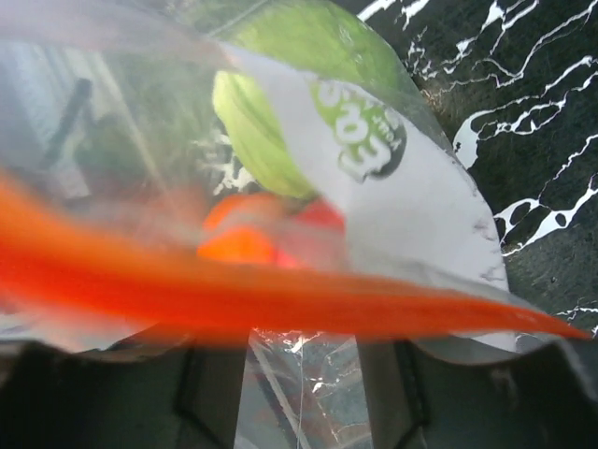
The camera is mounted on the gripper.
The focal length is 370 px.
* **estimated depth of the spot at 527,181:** 20.1cm
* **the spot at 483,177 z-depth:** 21.0cm
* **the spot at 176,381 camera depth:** 6.4cm
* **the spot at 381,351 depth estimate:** 9.2cm
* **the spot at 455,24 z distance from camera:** 20.4cm
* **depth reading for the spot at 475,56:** 20.2cm
